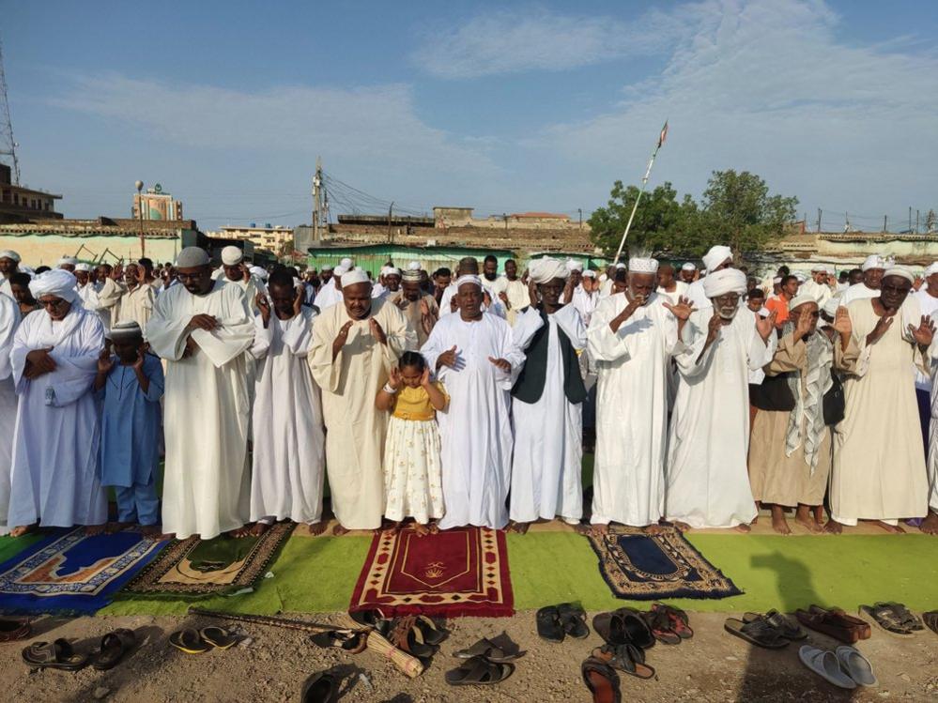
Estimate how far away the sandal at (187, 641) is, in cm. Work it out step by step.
Opposite edges: (170, 643), (208, 643)
Actual size ≈ 20.9 cm
Size in the image = 208 - 170 = 38 px
Focal length ≈ 580 px
Depth = focal length · actual size / size in the image = 580 · 20.9 / 38 = 319.0 cm
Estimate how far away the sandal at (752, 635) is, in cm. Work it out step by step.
Opposite edges: (727, 618), (786, 646)
Actual size ≈ 36.5 cm
Size in the image = √((786 - 727)² + (646 - 618)²) = 65 px
Depth = focal length · actual size / size in the image = 580 · 36.5 / 65 = 325.7 cm
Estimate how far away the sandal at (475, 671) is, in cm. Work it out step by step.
Opposite edges: (446, 672), (514, 670)
Actual size ≈ 34.8 cm
Size in the image = √((514 - 446)² + (672 - 670)²) = 68 px
Depth = focal length · actual size / size in the image = 580 · 34.8 / 68 = 296.8 cm
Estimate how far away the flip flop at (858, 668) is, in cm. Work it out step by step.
Opposite edges: (838, 646), (873, 685)
Actual size ≈ 27.3 cm
Size in the image = √((873 - 838)² + (685 - 646)²) = 52 px
Depth = focal length · actual size / size in the image = 580 · 27.3 / 52 = 304.5 cm
